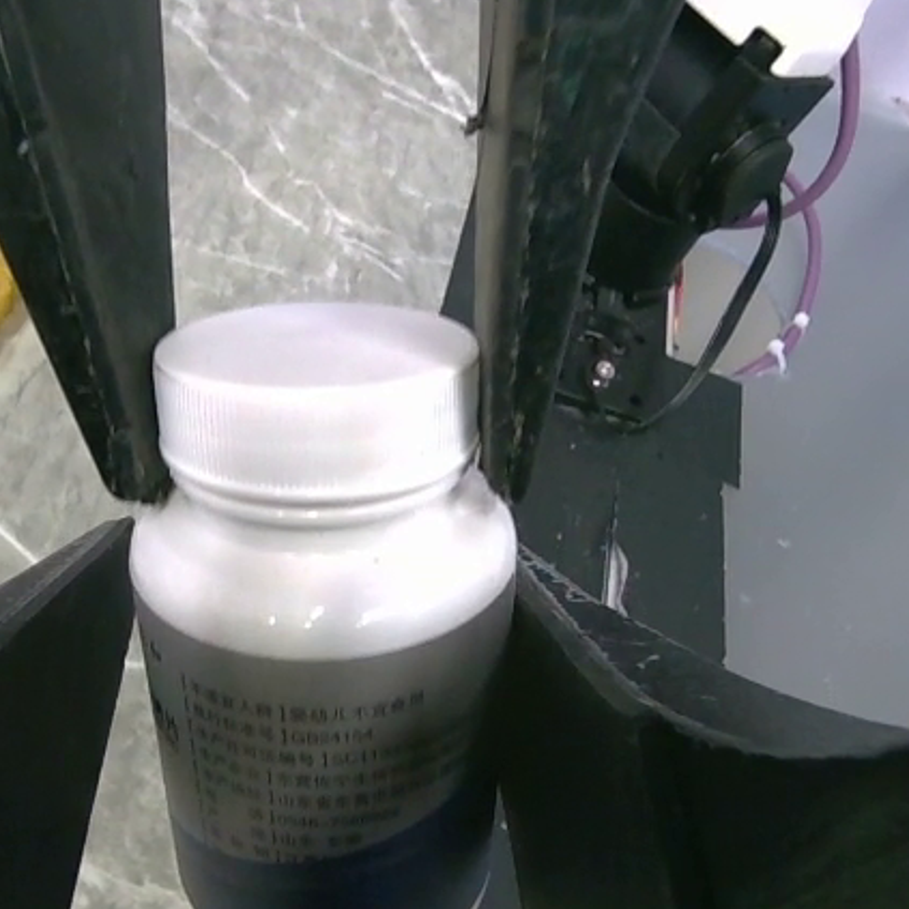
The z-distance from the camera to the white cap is 8 cm.
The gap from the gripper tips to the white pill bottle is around 6 cm.
